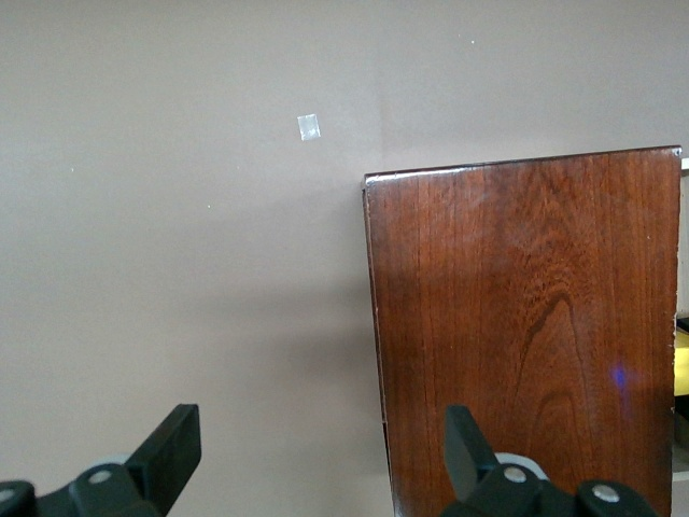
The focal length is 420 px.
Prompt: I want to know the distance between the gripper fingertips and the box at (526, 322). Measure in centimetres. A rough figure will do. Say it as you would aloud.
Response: twenty-five centimetres

